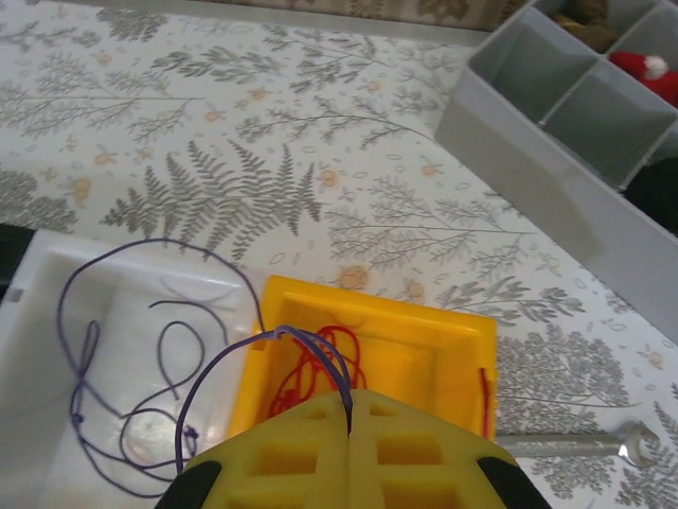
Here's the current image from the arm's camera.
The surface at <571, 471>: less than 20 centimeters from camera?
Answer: no
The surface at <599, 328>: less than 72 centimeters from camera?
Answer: yes
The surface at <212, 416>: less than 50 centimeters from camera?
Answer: yes
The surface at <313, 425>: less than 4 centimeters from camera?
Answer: no
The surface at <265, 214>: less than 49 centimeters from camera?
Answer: yes
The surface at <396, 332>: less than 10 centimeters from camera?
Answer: no
